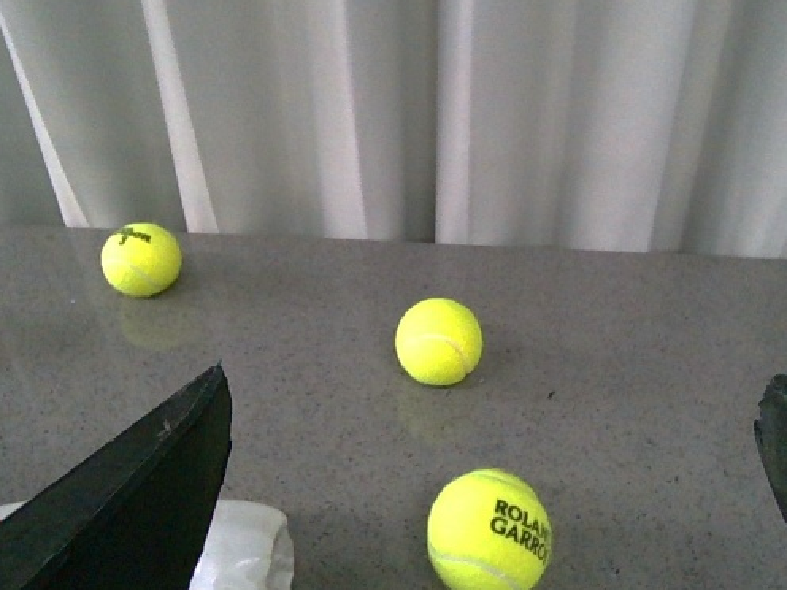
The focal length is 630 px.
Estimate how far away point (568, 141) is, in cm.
64.9
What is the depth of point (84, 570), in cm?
6.7
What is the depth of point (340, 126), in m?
0.630
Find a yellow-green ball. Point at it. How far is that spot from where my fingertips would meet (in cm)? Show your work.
Where the fingertips would meet: pixel (481, 389), depth ≈ 10.0 cm
Yellow-green ball: pixel (140, 256), depth ≈ 56.1 cm
Forward = object depth - fingertip depth = 56.1 - 10.0 = 46.1 cm
Right of the fingertips ≈ -26.8 cm
Down from the fingertips ≈ -1.5 cm
Total distance = √(forward² + right² + down²) = √(46.1² + (-26.8)² + (-1.5)²) = 53.3 cm
